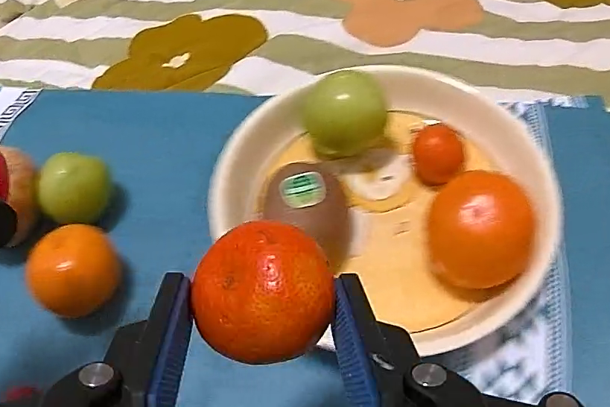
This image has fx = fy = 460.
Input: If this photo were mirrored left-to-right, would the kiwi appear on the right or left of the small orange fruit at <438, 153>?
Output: right
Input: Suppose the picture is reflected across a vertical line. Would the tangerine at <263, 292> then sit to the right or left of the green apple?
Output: left
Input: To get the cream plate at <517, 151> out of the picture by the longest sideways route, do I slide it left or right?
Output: left
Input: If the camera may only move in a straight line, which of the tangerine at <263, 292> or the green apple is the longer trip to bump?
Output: the green apple
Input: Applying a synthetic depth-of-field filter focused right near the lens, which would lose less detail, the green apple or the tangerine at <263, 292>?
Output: the tangerine
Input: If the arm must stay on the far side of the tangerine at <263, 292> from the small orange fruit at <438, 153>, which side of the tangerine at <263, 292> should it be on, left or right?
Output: left
